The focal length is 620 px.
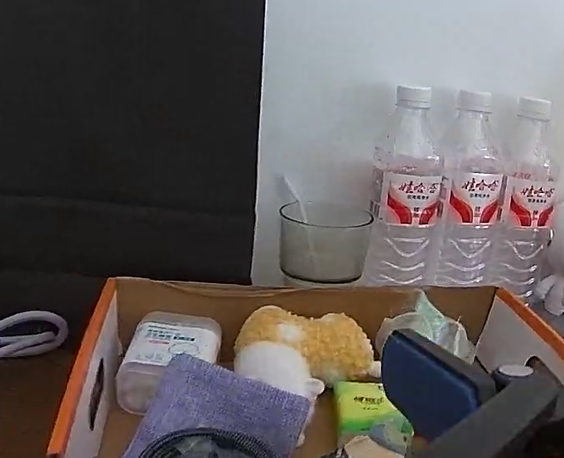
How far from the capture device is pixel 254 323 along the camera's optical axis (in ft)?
1.483

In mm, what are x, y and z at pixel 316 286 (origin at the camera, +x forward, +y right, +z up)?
(538, 31, -50)

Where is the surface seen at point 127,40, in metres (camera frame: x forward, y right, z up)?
(0.437, -0.113, 0.140)

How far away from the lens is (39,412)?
0.395 meters

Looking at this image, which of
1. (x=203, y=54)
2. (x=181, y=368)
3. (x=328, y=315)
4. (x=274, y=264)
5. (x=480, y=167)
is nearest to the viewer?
(x=181, y=368)

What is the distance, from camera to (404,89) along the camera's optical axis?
0.537m

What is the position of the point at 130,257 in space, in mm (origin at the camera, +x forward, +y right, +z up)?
(479, -119, -24)

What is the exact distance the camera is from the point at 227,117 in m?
0.451

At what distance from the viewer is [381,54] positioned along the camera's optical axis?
0.557m

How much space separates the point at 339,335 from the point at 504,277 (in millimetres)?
221

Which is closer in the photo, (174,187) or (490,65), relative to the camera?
(174,187)

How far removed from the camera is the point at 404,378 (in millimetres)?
133

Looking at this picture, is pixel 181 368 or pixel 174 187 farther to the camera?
pixel 174 187

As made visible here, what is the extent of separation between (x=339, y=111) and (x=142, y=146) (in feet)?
0.661

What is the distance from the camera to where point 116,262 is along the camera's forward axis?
47.9 cm

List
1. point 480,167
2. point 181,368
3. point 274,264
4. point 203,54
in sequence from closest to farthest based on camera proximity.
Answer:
1. point 181,368
2. point 203,54
3. point 480,167
4. point 274,264

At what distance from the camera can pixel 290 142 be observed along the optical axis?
0.576 m

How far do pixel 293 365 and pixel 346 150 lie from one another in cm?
24.3

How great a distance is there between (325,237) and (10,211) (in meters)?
0.263

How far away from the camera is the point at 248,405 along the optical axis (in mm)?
379

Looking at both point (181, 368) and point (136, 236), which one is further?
point (136, 236)

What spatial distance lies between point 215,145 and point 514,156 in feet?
0.965

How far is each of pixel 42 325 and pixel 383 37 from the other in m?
0.394
